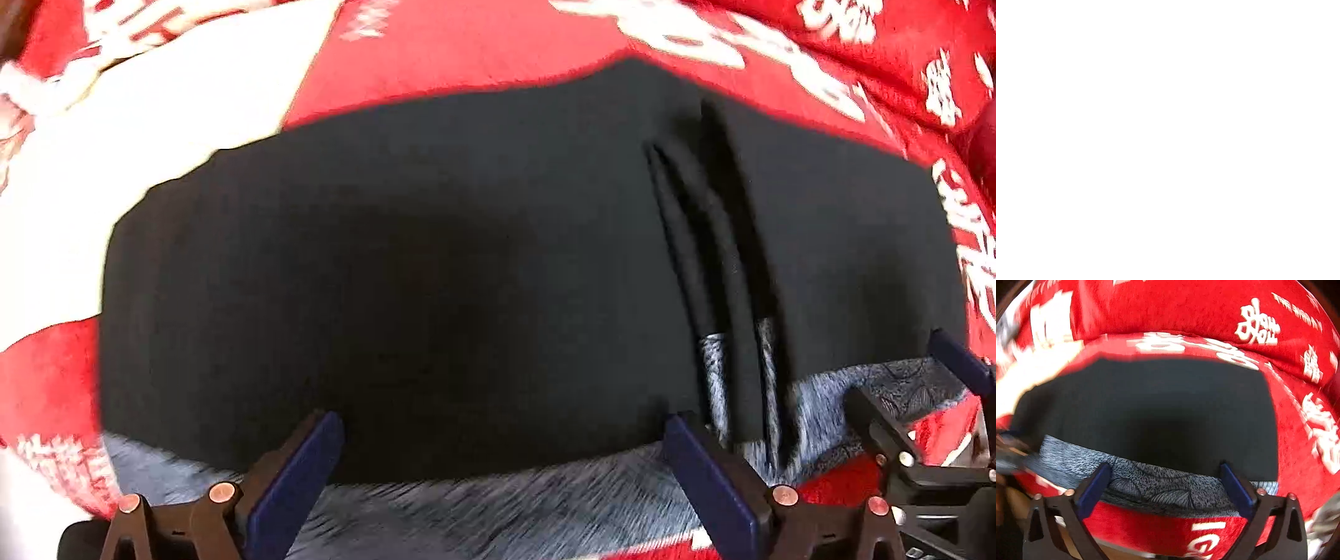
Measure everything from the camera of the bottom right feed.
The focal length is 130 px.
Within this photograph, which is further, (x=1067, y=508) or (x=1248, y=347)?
(x=1248, y=347)

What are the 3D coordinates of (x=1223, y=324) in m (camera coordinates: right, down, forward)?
(0.180, -0.319, 0.287)

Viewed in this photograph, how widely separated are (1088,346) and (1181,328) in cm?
32.4

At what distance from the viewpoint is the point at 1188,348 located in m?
0.303

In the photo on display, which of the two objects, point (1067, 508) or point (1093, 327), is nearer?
point (1067, 508)

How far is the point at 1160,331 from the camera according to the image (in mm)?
360

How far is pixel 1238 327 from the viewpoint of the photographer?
0.279 m

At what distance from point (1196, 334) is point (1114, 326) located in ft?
0.947

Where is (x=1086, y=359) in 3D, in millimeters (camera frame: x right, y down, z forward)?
(-218, -187, 280)

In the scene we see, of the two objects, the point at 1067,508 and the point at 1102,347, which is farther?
the point at 1102,347

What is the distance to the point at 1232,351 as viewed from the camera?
32.7 cm

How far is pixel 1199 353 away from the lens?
0.294 metres

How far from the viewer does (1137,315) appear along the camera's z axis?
0.302 m

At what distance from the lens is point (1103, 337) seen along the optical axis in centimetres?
37.9

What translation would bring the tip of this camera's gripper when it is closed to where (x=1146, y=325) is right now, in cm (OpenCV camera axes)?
(-6.3, -37.3, 20.9)

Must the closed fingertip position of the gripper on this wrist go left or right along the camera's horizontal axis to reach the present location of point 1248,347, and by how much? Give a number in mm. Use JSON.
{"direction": "right", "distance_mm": 283}

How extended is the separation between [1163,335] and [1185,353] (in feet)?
0.540

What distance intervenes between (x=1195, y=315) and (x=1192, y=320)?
0.024 m

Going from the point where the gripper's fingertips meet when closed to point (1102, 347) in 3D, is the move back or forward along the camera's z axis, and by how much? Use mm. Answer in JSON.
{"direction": "forward", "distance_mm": 196}

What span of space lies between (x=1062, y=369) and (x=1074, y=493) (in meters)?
0.373

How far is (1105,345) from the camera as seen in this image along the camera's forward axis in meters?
0.333

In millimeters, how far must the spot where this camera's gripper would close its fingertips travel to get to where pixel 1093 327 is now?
542

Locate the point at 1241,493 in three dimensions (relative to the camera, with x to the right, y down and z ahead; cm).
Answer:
(5.0, 4.4, 6.9)

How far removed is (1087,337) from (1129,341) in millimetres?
229

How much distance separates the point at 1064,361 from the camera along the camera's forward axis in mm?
299
